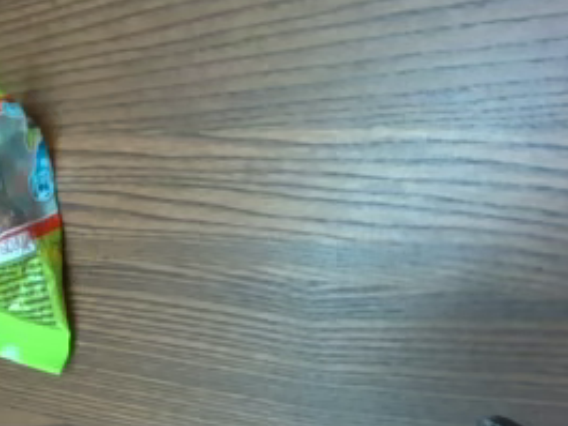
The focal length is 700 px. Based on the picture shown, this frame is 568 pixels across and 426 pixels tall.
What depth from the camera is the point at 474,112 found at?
1.091ft

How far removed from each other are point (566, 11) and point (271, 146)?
0.451 feet

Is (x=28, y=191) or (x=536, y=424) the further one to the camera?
(x=28, y=191)

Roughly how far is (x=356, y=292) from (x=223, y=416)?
9.4 centimetres

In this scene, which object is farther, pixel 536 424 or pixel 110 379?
pixel 110 379

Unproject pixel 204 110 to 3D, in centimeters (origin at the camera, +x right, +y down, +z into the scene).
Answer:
(-4.2, -5.4, 36.2)

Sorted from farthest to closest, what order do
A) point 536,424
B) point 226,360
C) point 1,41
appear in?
point 1,41, point 226,360, point 536,424

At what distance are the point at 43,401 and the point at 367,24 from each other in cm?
27.0

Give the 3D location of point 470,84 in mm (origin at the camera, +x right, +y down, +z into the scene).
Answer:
(80, -57, 333)

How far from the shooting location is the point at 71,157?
1.253 ft

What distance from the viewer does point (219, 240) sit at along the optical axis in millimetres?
361

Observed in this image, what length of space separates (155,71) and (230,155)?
6.3 cm

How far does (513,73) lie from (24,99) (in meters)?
0.255

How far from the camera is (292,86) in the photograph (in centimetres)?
35.1

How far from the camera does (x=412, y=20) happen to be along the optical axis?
0.338 m

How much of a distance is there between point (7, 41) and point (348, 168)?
0.704 ft

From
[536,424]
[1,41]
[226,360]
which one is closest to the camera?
[536,424]

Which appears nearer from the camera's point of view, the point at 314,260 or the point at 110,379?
the point at 314,260

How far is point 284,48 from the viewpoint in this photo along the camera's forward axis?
0.352 m

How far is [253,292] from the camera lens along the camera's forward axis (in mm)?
356

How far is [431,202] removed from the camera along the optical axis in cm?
33.7

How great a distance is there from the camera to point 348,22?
345 mm

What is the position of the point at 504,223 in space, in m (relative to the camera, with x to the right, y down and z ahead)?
(0.092, 0.004, 0.330)
